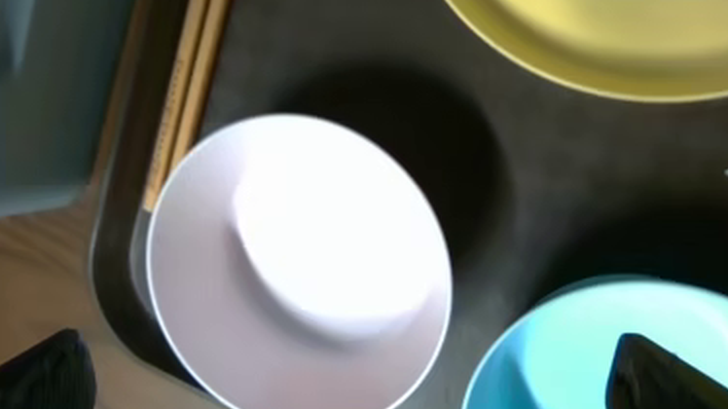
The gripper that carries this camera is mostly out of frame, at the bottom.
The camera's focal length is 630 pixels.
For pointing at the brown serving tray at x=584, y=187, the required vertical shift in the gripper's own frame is down.
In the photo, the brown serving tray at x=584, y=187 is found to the right of the gripper.
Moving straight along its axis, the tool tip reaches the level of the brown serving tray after 144 mm.
